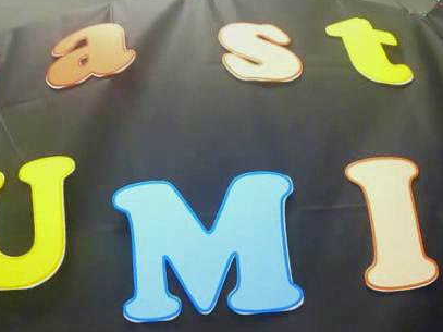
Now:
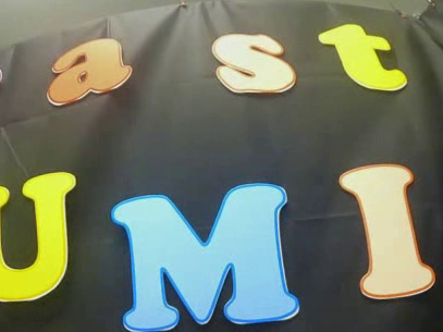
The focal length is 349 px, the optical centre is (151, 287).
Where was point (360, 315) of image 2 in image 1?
[364, 307]
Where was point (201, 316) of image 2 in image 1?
[204, 306]
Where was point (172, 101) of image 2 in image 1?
[176, 87]
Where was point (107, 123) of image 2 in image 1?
[108, 108]
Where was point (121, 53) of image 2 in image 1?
[124, 38]
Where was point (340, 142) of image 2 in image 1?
[346, 133]
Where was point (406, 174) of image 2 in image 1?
[412, 168]
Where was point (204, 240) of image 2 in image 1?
[208, 227]
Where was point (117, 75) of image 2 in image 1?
[119, 60]
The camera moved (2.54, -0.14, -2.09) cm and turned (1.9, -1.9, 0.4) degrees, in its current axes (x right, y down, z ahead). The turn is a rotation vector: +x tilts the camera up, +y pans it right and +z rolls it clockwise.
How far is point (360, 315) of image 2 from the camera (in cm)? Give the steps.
In image 1: (364, 307)
Lens distortion: too large to triangulate
Estimated depth ≈ 58.3 cm
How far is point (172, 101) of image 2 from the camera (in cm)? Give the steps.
In image 1: (176, 87)
Lens distortion: too large to triangulate
Estimated depth ≈ 66.7 cm
